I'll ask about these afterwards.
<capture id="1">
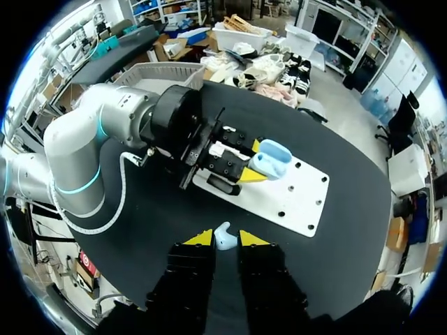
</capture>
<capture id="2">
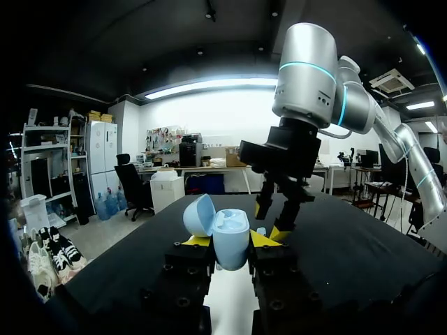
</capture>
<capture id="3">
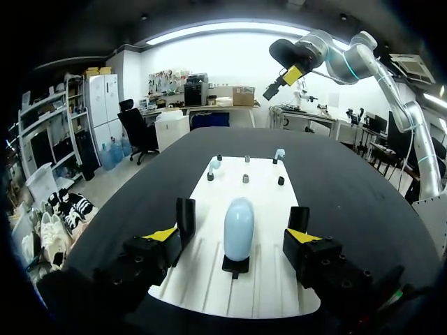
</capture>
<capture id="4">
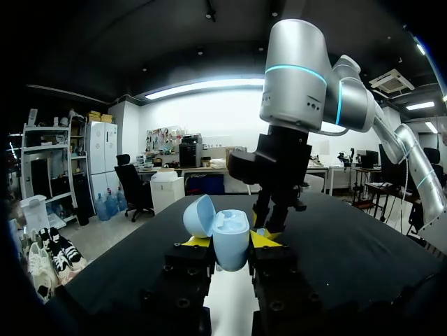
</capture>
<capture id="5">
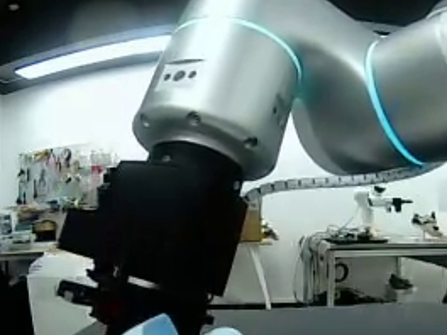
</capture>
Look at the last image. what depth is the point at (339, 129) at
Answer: around 23.5 cm
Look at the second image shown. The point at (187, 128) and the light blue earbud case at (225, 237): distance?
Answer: around 335.7 cm
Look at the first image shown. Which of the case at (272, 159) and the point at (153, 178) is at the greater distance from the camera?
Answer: the point at (153, 178)
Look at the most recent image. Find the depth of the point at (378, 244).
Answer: around 205.8 cm
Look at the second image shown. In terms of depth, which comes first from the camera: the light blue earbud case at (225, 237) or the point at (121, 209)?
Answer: the light blue earbud case at (225, 237)
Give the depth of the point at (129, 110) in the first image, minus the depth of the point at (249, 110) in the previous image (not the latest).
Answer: -280.6 cm
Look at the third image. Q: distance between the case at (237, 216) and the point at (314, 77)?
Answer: around 338.2 cm
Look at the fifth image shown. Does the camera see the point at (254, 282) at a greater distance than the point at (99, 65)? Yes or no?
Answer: no
